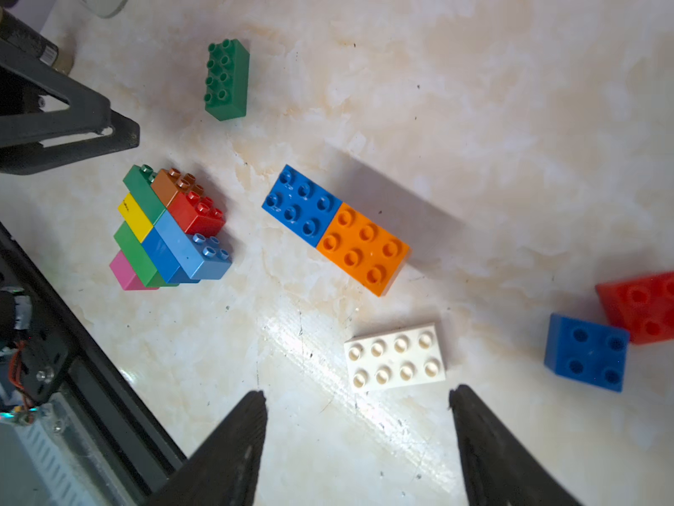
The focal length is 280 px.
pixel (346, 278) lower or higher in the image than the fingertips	Higher
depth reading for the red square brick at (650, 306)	159 millimetres
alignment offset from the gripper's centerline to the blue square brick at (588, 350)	Right 131 millimetres, down 36 millimetres
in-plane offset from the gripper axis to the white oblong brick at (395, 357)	Right 23 millimetres, down 62 millimetres
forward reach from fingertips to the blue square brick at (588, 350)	59 millimetres
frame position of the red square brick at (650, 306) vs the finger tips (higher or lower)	Higher
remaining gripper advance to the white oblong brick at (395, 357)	78 millimetres
